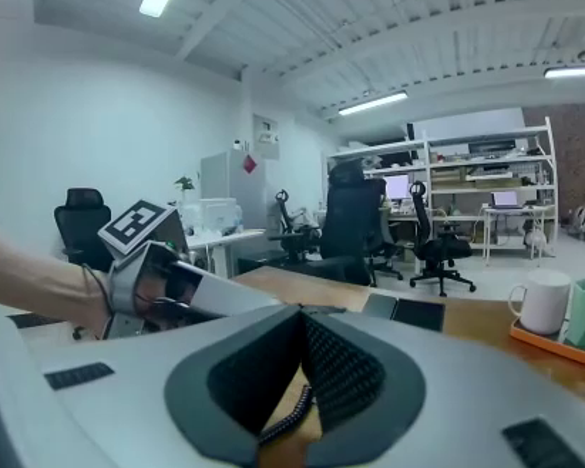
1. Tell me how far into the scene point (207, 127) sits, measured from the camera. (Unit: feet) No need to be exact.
7
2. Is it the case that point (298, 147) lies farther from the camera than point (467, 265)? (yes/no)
Yes.
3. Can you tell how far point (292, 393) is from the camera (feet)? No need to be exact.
1
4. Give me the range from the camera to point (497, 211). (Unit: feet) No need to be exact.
7
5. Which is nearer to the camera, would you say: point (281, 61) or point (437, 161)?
point (281, 61)
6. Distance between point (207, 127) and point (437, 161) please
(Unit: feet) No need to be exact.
11
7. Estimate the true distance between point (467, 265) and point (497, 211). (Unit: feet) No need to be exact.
3
